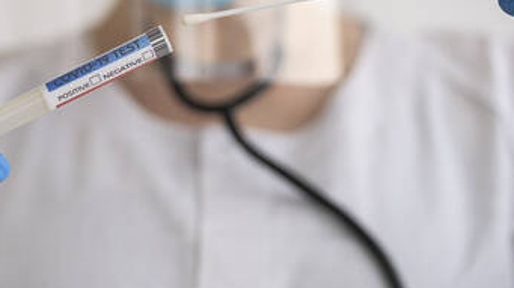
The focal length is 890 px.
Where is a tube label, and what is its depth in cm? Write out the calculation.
Location: (107, 68)
Opposite edges: (45, 98), (166, 38)
Size in pixels = √((166 − 45)² + (98 − 38)²) = 135 px
Physical size ≈ 5.9 cm
Depth = focal length × physical size ÷ size in pixels = 890 × 5.9 ÷ 135 = 38.9 cm
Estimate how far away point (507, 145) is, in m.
0.51
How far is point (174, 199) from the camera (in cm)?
51.0
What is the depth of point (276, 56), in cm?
54.8
